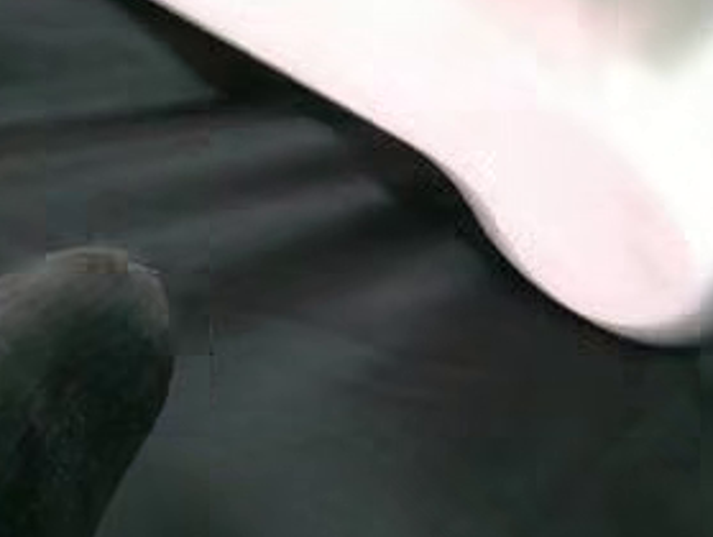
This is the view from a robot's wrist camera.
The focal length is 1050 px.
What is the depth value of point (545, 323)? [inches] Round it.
It's roughly 8 in from the lens.
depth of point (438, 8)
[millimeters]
Approximately 160 mm.
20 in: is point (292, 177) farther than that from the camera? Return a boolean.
False
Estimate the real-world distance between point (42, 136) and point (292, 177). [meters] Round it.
Around 0.06 m.
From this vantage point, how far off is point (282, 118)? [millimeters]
Around 224 mm.
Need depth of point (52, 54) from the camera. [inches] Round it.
Depth: 9 in.
